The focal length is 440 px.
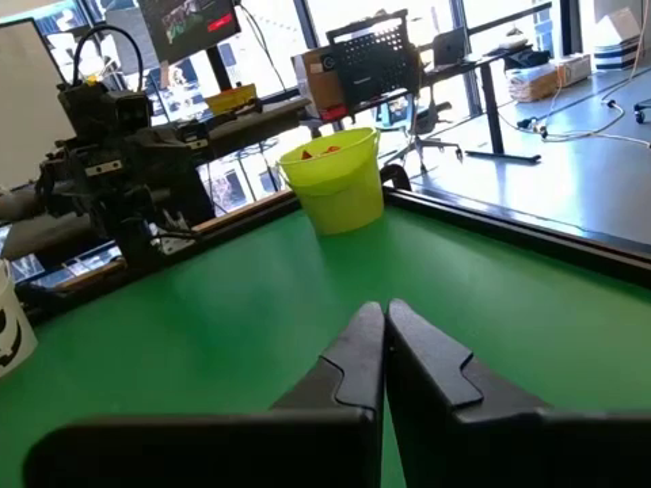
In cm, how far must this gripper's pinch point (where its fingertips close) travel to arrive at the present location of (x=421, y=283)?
33.5

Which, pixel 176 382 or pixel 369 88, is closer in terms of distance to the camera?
pixel 176 382

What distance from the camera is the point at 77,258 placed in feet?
3.196

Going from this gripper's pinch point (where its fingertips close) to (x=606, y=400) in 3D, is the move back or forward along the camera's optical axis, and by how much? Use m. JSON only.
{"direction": "forward", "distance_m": 0.140}

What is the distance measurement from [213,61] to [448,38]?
1974 millimetres

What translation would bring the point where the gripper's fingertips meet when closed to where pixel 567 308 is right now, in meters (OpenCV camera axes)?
(0.172, 0.031, 0.224)

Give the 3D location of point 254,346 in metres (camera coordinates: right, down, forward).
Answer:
(-0.067, 0.098, 0.423)

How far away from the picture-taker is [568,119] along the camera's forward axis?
3.732 meters

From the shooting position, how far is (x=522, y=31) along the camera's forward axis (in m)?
4.271

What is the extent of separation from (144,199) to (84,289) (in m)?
0.164

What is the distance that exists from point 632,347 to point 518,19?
489.7 centimetres

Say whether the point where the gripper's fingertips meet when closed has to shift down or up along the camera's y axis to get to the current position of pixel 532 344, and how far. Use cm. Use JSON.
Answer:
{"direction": "down", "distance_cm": 5.4}

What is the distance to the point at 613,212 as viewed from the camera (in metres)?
2.152

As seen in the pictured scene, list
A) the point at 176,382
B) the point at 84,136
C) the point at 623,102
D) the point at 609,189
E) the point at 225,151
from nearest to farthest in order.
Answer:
the point at 176,382, the point at 84,136, the point at 225,151, the point at 609,189, the point at 623,102

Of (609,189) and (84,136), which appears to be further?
(609,189)

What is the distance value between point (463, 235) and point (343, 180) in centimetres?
17.2

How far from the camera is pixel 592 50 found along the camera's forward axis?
4377 millimetres

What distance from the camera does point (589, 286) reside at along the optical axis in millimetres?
348

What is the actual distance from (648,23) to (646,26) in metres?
0.029

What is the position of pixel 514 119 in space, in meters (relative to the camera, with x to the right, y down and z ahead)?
(1.800, -1.180, 4.105)

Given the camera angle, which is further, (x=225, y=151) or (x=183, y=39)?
(x=183, y=39)

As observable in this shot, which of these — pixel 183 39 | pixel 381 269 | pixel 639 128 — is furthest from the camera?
pixel 639 128

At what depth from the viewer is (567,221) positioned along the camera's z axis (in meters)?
2.209

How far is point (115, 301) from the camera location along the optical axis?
652 millimetres

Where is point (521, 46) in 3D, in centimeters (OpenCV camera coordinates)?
(131.5, -132.3, 288.5)

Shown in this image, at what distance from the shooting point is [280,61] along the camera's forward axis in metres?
3.495

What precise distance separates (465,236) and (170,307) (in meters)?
0.377
